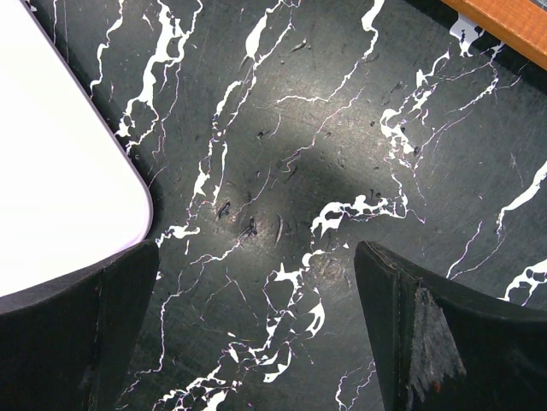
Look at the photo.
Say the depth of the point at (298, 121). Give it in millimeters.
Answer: 218 millimeters
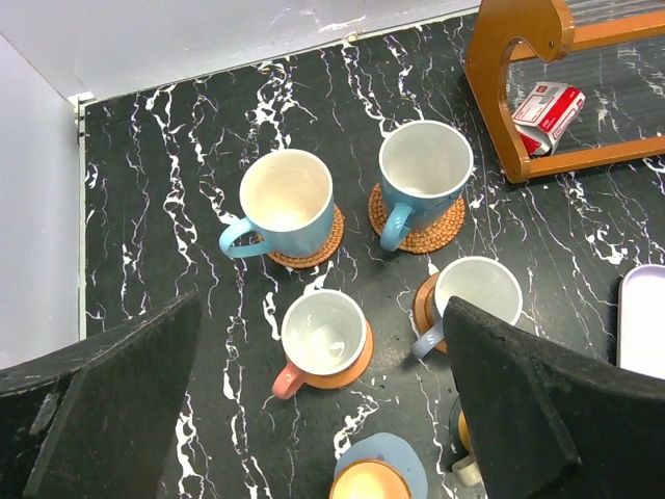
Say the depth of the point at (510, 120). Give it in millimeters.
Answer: 448 millimeters
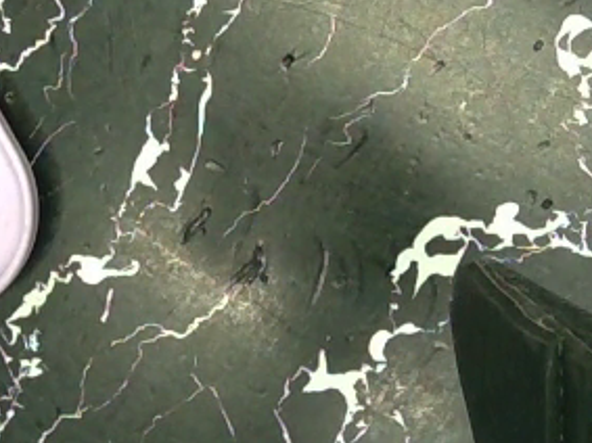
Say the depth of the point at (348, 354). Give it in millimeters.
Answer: 256 millimeters
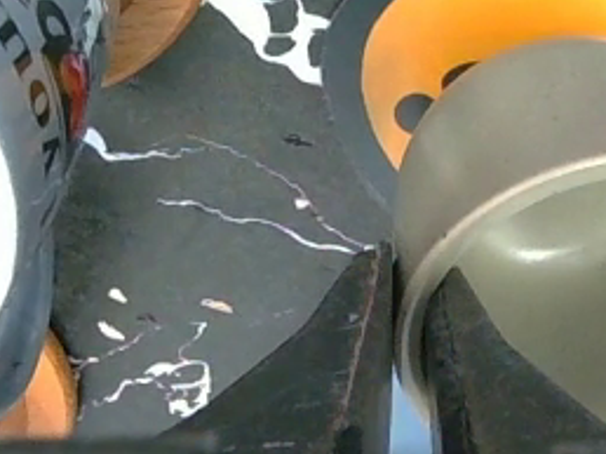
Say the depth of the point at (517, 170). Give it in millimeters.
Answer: 123 millimeters
